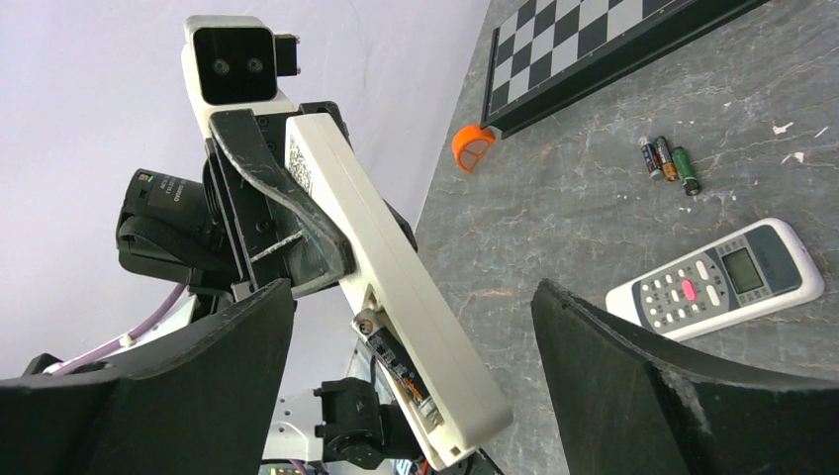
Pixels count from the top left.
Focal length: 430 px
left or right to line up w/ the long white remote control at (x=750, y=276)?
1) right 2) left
1
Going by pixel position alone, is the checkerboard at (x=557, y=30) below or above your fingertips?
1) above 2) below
1
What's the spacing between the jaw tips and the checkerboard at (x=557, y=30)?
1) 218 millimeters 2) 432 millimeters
2
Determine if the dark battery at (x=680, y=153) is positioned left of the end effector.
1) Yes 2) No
2
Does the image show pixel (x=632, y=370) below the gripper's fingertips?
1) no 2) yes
2
